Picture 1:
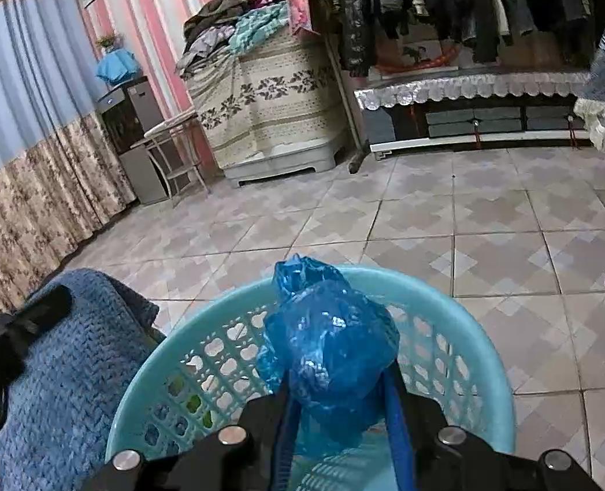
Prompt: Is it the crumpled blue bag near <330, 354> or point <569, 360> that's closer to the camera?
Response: crumpled blue bag near <330, 354>

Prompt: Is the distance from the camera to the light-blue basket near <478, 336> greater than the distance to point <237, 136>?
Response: No

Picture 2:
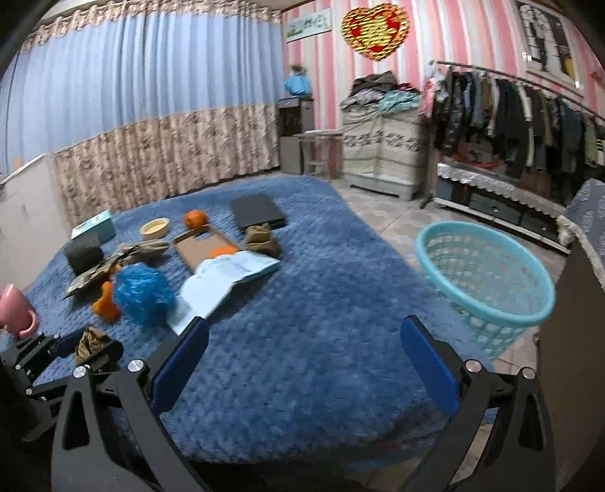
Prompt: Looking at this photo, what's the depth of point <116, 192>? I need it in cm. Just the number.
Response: 175.1

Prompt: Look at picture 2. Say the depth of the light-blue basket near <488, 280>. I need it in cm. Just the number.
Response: 35.0

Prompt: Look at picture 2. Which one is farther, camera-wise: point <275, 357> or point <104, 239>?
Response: point <104, 239>

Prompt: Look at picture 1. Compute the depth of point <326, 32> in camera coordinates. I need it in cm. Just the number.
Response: 166.4

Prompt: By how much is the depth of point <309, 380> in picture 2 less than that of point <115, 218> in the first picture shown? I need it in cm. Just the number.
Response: 275.9

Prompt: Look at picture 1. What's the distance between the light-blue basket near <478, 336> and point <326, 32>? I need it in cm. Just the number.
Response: 190.9

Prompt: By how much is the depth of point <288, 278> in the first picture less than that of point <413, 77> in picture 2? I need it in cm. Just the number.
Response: 156.1

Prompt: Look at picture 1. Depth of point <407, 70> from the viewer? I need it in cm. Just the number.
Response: 181.8

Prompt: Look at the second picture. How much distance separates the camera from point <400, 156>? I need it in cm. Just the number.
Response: 182.0

